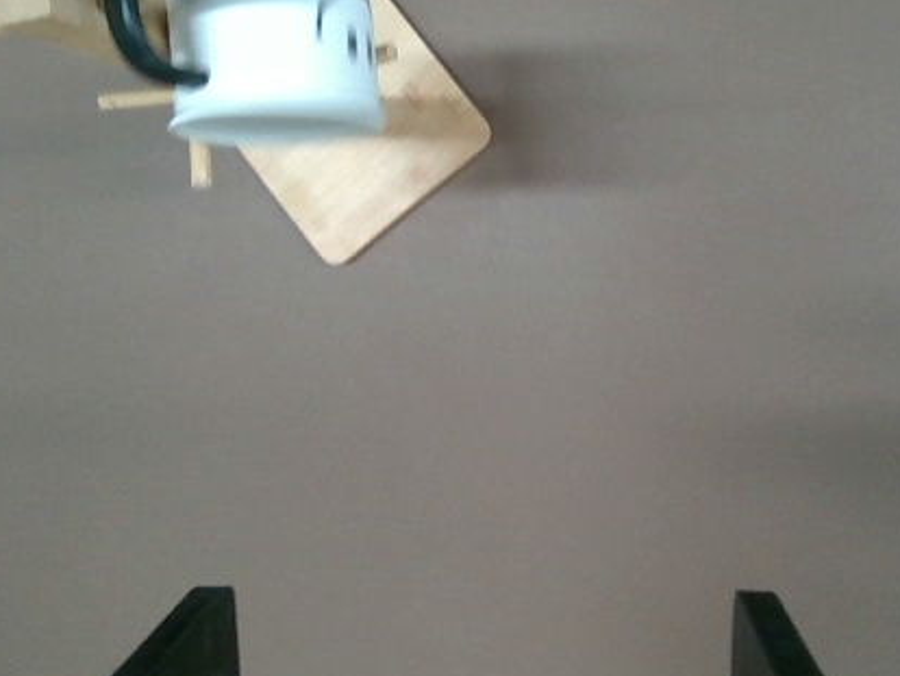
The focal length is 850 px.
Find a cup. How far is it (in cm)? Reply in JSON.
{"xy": [272, 38], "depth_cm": 33.1}
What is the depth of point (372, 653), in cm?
66.6
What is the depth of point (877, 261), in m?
0.586
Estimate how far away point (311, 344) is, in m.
0.651
